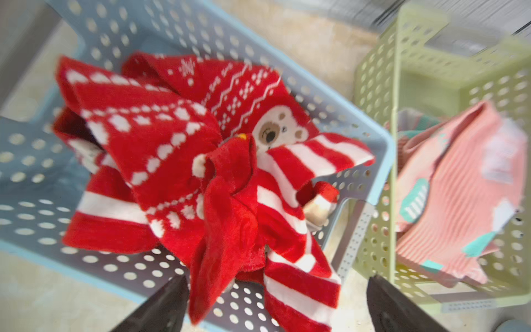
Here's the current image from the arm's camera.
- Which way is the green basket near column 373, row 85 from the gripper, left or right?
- Going by the photo, right.
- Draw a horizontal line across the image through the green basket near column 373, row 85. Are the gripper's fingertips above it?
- No.
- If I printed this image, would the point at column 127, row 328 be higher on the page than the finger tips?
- No.
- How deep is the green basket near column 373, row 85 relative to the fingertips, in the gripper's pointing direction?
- About 0.180 m along the axis.
